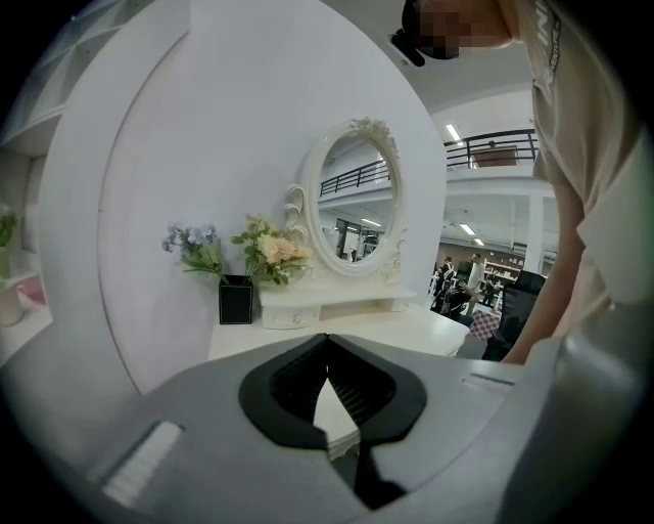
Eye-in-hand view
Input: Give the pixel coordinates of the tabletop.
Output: column 410, row 328
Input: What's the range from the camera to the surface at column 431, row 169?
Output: Somewhere near 90.1cm.
